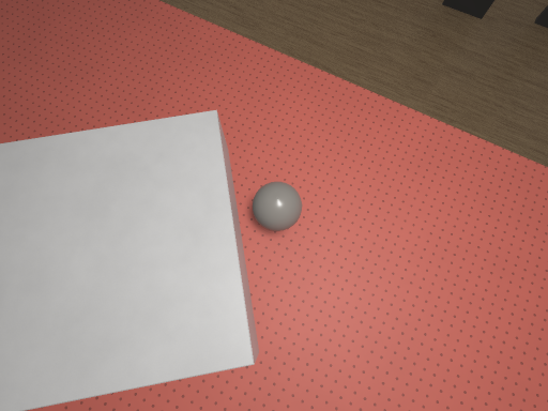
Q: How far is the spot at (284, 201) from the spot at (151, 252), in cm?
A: 13.9 centimeters.
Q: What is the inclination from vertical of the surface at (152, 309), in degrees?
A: 90°.
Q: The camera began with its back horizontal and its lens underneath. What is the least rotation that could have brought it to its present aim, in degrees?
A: 19°.
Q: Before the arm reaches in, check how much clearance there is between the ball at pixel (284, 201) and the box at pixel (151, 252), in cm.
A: 1.9 centimeters.
